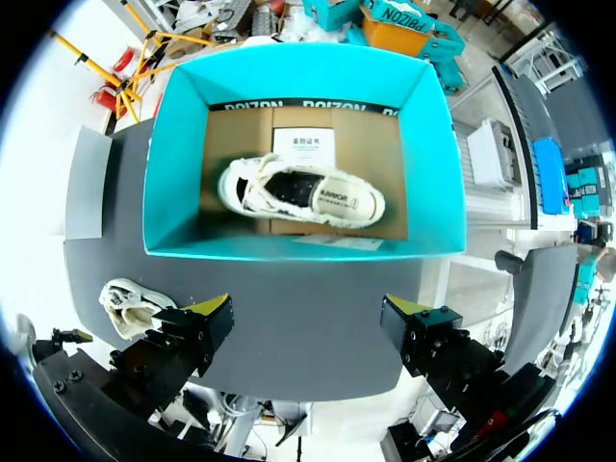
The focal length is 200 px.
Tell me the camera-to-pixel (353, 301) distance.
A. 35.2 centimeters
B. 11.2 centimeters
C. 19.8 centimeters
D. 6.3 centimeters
A
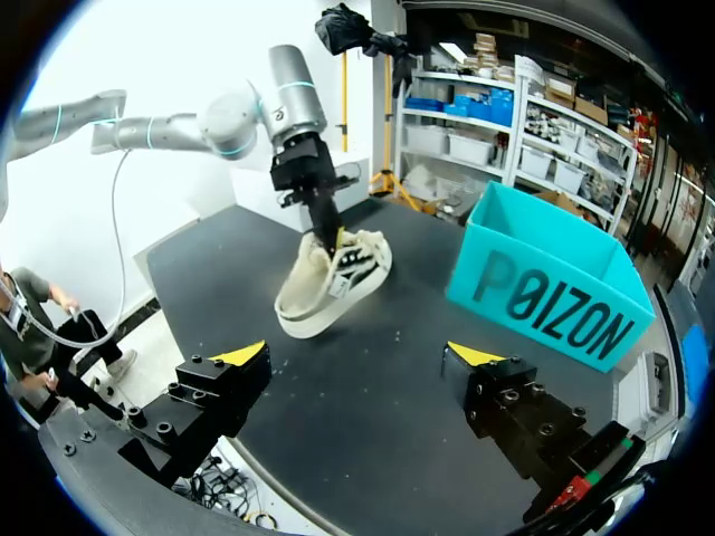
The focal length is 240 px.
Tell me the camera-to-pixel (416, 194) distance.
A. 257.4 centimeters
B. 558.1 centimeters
A
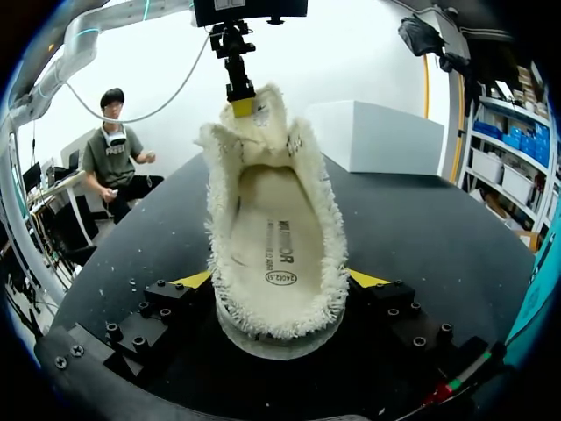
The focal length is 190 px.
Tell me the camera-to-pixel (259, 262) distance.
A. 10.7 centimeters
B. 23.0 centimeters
A
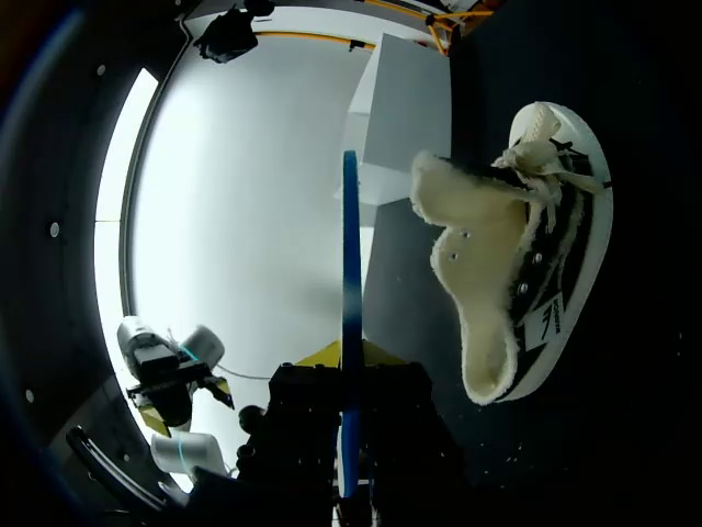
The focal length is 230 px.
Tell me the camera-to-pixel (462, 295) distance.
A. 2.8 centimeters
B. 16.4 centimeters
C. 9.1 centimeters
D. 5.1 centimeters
B
